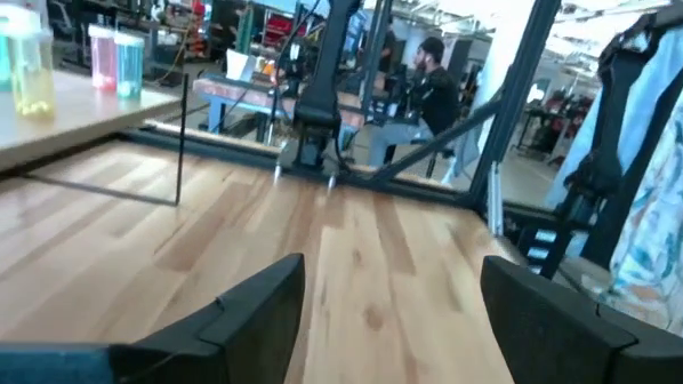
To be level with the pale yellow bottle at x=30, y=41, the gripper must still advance 19 cm.
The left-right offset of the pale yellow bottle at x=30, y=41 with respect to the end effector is 25 cm left.
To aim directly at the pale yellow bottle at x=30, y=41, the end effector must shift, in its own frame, up.
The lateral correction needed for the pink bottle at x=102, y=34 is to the left.
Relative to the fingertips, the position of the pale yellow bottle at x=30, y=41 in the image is higher.
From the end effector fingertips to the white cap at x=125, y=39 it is 42 cm.
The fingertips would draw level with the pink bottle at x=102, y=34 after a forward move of 32 cm.
